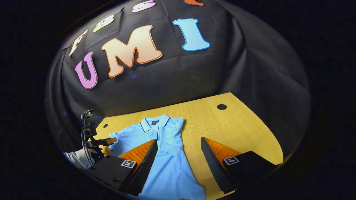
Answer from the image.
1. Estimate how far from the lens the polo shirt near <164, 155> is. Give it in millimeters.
259 millimeters.
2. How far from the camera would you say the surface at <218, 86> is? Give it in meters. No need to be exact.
0.56 meters.
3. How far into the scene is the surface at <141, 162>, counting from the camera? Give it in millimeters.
68 millimeters.
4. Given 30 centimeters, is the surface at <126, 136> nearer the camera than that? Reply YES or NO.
NO.
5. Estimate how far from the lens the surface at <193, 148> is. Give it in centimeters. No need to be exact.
27 centimeters.
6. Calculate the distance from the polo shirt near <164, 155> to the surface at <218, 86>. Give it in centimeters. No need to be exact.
55 centimeters.
